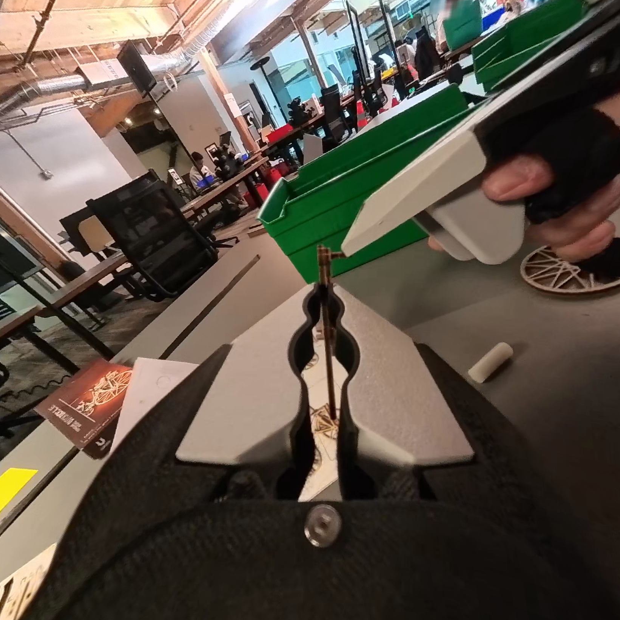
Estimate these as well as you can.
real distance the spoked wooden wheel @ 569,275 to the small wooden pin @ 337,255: 17.2 cm.
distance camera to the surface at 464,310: 22.2 cm.
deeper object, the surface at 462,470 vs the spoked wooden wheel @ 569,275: The spoked wooden wheel @ 569,275.
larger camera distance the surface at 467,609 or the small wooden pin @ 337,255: The small wooden pin @ 337,255.
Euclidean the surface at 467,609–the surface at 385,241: 32.5 cm.
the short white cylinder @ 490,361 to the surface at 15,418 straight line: 299.9 cm.
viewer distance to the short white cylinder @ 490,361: 17.0 cm.
